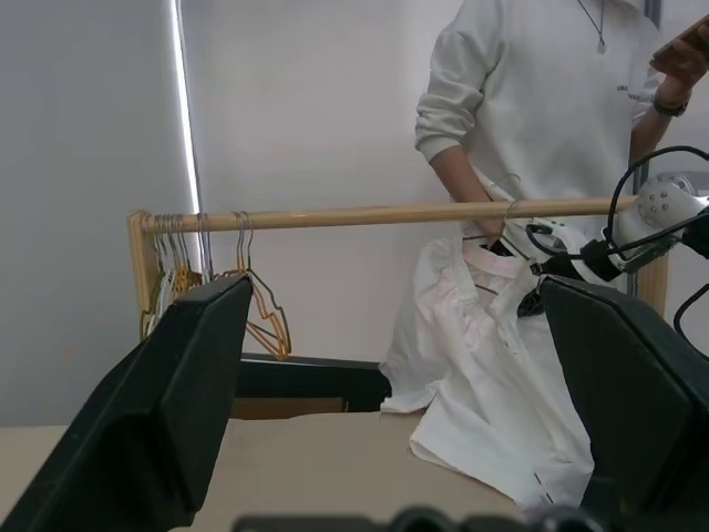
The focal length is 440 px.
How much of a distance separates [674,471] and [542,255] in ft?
1.947

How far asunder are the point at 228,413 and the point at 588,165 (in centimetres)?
96.0

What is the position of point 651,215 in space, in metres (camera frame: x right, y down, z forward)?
(0.301, -0.048, 0.434)

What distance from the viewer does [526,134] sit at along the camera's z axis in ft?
2.817

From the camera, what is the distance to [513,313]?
61.5 cm

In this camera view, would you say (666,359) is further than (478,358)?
No

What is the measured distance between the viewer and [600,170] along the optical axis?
0.879 meters

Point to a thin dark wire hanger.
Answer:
(504, 237)

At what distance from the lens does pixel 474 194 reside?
0.831 m

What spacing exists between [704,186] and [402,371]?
49.5 cm

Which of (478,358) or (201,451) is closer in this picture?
(201,451)

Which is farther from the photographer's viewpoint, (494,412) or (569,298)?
(494,412)

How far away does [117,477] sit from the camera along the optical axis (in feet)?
0.198

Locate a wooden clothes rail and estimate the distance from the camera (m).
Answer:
(377, 216), 0.735 m

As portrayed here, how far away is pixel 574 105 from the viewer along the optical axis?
84.7cm

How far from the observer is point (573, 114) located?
2.788 ft

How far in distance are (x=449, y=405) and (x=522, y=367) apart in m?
0.118

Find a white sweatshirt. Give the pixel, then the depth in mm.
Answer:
[532,100], 845 mm

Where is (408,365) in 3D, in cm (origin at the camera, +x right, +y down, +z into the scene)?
(9.6, 17.0, 73.8)

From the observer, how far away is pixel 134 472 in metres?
0.063
